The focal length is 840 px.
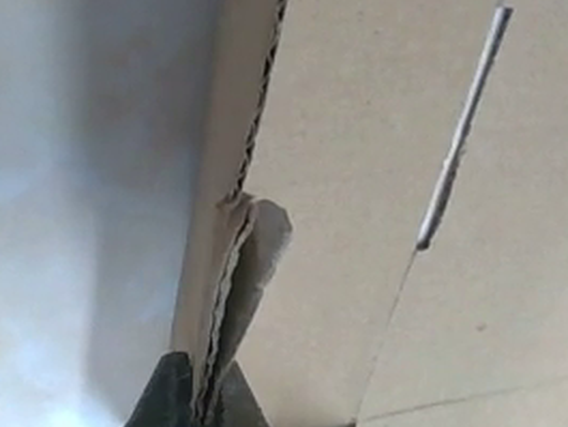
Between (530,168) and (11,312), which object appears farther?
(530,168)

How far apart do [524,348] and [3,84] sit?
0.570ft

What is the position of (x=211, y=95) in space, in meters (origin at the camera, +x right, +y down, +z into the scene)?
(-0.014, -0.022, 0.160)

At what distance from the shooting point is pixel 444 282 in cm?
22.0

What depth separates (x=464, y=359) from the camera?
24.2 cm

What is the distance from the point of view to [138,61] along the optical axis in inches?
5.86

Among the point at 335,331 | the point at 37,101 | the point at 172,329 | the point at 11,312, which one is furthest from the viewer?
the point at 335,331

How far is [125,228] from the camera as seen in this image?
6.60 inches

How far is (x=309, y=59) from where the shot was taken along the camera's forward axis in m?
0.16

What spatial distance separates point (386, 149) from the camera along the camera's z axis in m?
0.18

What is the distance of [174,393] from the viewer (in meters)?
0.12

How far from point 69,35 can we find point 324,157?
0.202 ft

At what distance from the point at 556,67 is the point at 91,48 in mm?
105

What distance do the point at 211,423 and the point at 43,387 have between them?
0.280ft

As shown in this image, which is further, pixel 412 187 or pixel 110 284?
pixel 412 187

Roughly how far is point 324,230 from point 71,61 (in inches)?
2.85

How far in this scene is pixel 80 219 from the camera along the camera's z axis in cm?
16.2

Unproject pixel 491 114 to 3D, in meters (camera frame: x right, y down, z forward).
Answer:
(0.046, -0.022, 0.193)

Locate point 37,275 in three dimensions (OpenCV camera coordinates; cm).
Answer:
(-5.0, 1.3, 16.5)

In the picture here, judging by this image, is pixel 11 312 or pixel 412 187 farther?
pixel 412 187

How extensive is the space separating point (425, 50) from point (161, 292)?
0.07 m

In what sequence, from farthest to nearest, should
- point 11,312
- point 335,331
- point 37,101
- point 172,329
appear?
1. point 335,331
2. point 172,329
3. point 11,312
4. point 37,101

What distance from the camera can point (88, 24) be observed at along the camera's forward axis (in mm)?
141
